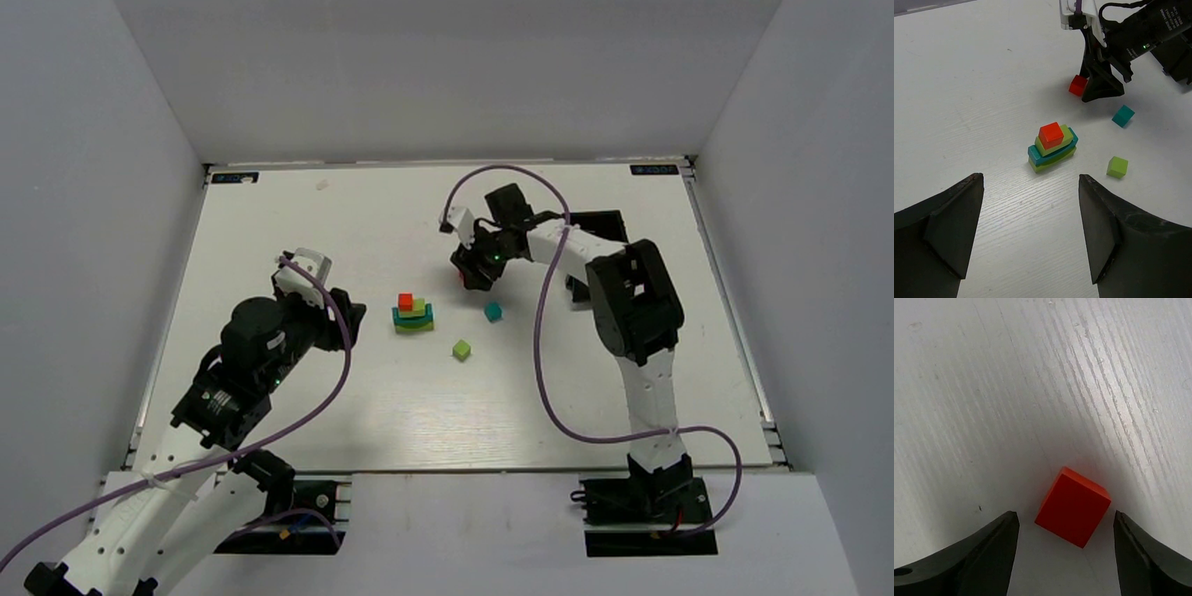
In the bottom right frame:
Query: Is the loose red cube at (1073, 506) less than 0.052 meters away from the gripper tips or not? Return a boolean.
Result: true
